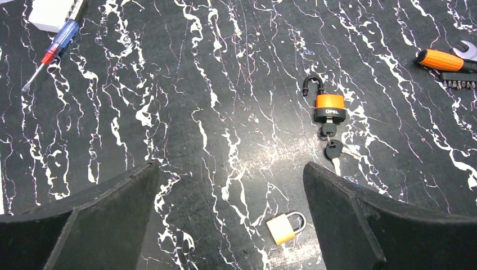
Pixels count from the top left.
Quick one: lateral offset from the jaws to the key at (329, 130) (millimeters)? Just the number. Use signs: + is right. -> 154
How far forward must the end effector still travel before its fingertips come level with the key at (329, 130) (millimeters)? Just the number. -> 174
